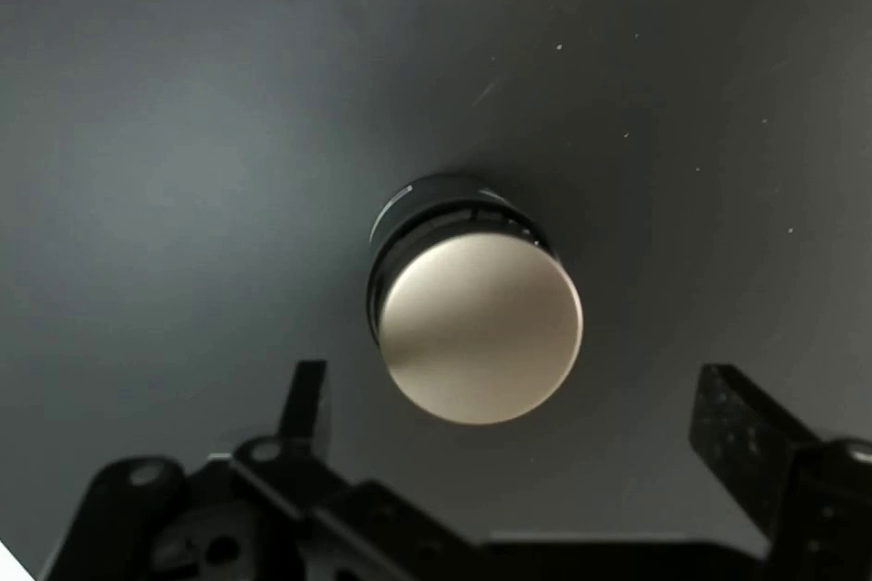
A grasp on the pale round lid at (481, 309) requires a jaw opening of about 5.3 centimetres.
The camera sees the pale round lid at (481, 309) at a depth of 17.7 centimetres.
